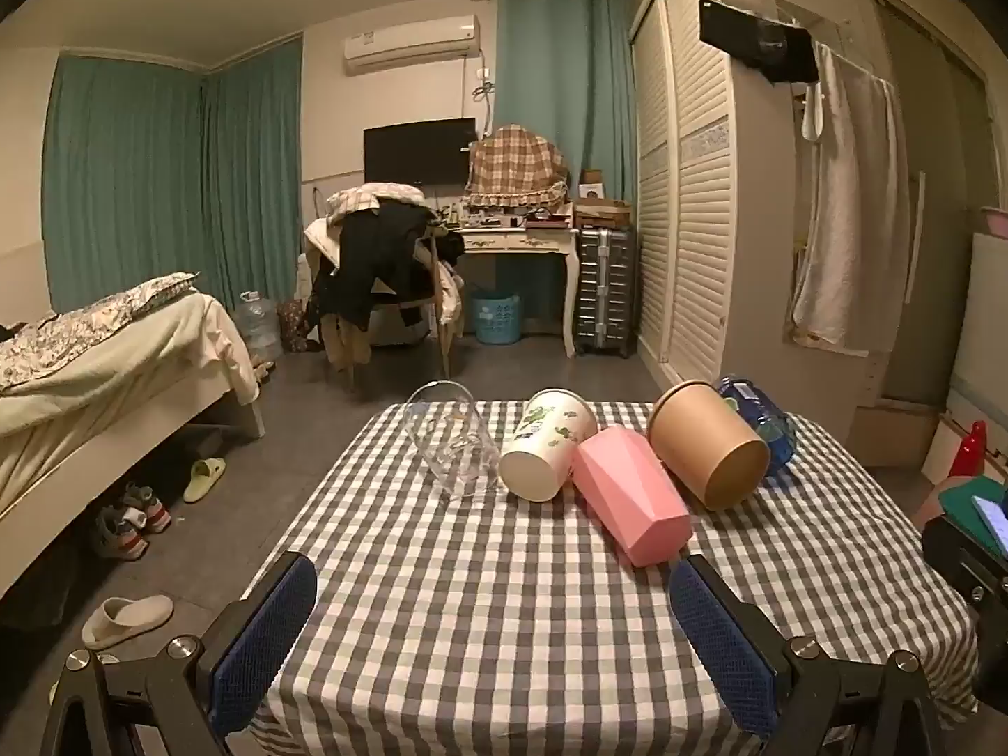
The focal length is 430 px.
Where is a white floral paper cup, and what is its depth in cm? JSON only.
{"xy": [556, 421], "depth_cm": 34.8}
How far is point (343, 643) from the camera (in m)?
0.223
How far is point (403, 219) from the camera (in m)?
1.422
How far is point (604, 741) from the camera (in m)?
0.172
